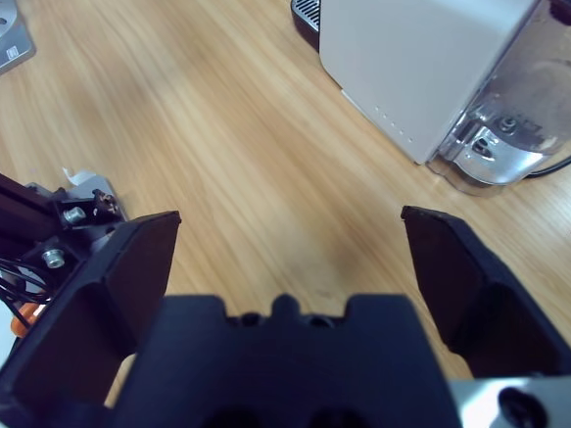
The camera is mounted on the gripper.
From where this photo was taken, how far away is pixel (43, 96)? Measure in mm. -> 375 mm
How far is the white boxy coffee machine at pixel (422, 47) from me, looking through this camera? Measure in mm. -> 216 mm
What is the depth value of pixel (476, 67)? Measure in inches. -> 7.5 in
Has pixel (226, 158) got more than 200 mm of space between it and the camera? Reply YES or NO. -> YES
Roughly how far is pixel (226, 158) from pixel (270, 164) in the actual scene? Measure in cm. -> 4.9 cm
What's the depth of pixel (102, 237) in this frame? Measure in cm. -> 28.2 cm
